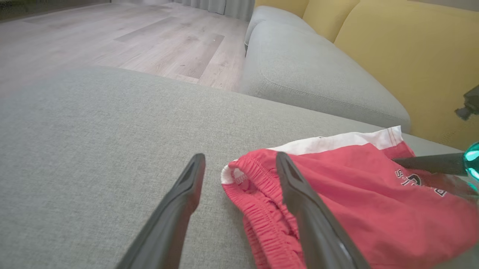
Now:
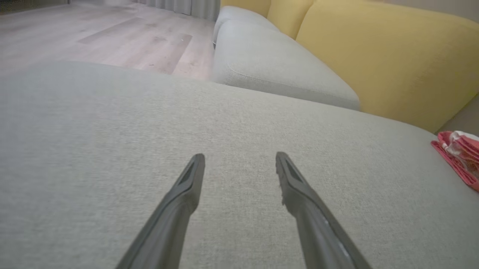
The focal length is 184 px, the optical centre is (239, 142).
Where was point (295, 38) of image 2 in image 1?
[333, 41]
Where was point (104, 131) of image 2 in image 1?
[120, 163]
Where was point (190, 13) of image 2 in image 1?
[223, 13]
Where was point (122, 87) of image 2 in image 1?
[146, 103]
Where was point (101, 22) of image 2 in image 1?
[139, 20]
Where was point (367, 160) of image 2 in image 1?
hidden
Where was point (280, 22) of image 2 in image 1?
[317, 24]
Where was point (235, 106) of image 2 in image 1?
[272, 131]
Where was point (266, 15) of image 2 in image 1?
[302, 16]
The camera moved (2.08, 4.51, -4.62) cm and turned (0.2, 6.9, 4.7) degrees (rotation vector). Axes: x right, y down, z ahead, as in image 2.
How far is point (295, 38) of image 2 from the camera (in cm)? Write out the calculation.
In image 1: (333, 41)
Lens distortion: small
With the camera's turn undone = (333, 41) rotated by (-0.2, -6.9, -4.7) degrees = (298, 41)
Disparity in x = 298 − 295 = 3 px, too small to triangulate
Depth ≈ 152.5 cm
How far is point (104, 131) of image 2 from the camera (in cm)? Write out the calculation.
In image 1: (120, 163)
Lens distortion: small
With the camera's turn undone = (120, 163) rotated by (-0.2, -6.9, -4.7) degrees = (88, 177)
Disparity in y = 177 − 131 = 46 px
Pixels from centre = 177 − 142 = 35 px
Depth = (focal length × move down − pixels from centre × move ahead) / disparity = (184 × 4.51 − 35 × (-4.62)) / 46 = (829.84 − (-161.7)) / 46 = 991.54 / 46 = 21.6 cm
